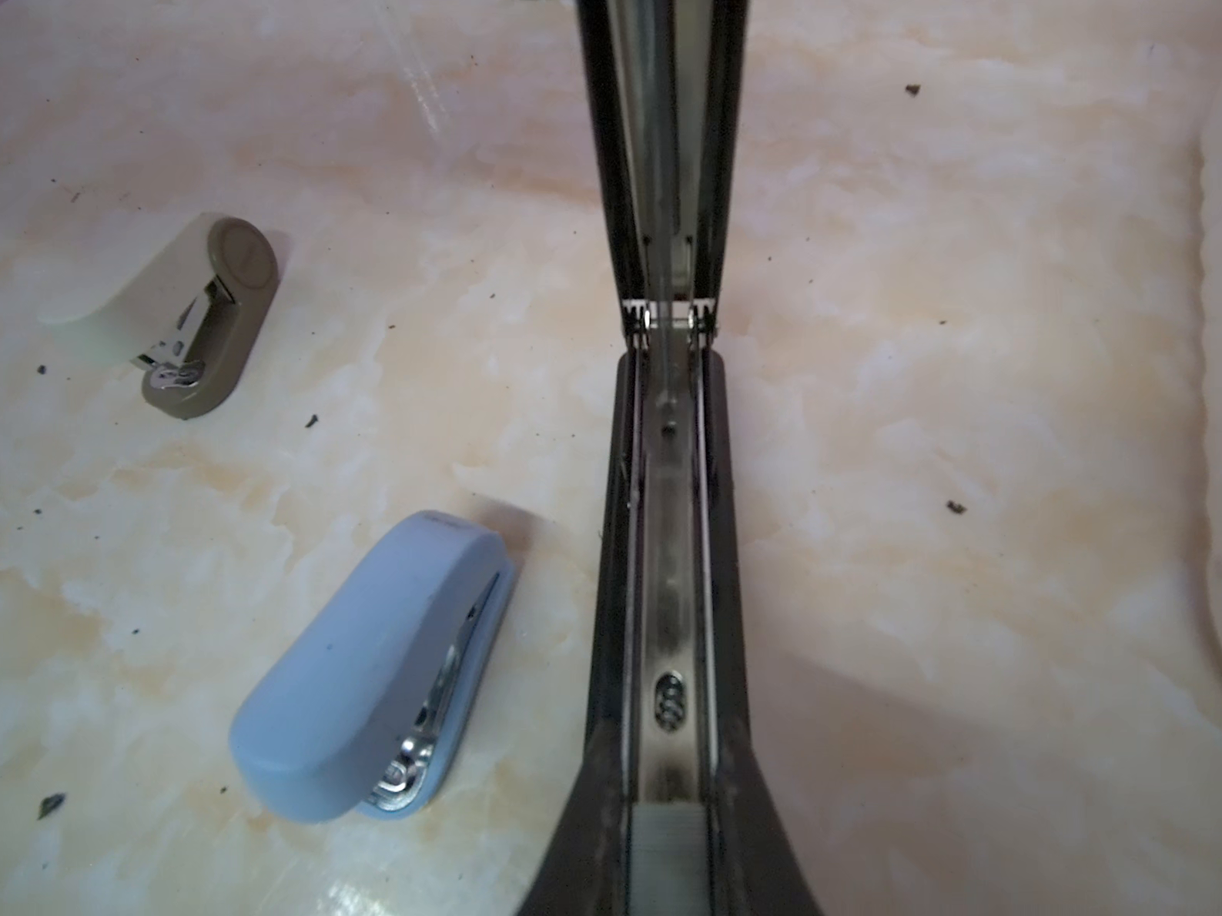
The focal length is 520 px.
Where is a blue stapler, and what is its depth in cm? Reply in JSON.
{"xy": [373, 673], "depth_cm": 9.8}
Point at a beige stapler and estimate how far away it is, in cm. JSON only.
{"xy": [193, 313], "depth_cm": 17.0}
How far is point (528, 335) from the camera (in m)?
0.173
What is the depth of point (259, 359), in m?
0.182
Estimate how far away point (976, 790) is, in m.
0.108
